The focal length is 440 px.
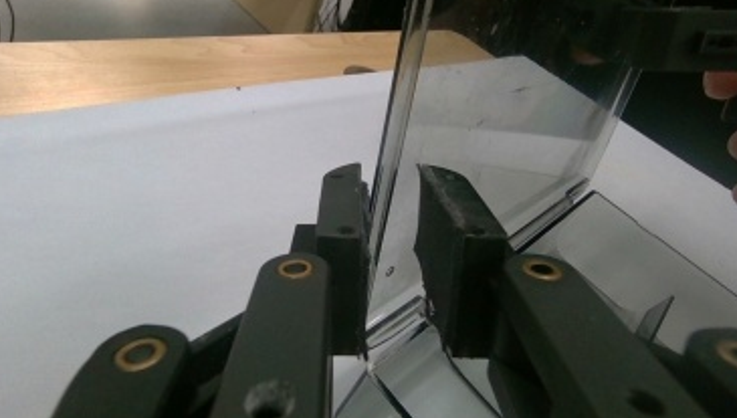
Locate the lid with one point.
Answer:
(511,106)

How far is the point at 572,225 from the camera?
11.55 inches

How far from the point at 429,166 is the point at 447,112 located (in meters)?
0.013

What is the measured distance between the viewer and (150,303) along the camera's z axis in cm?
15.3

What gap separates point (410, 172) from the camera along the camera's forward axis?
100mm

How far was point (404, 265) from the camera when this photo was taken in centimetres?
11.6

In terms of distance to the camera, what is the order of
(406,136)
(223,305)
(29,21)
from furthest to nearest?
(29,21) > (223,305) > (406,136)

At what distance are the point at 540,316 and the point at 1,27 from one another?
174.1 cm

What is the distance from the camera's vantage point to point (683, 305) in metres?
0.272

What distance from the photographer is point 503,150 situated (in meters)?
0.155

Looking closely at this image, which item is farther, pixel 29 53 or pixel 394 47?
pixel 394 47

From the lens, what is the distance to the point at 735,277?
12.58 inches

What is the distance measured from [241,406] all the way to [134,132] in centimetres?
20.0

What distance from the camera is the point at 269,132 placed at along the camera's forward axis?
249 mm

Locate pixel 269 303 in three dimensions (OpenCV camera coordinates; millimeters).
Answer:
(-15, 14, 65)

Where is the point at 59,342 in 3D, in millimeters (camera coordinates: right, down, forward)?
(-97, 42, 133)

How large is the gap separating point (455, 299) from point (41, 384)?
4.88 inches
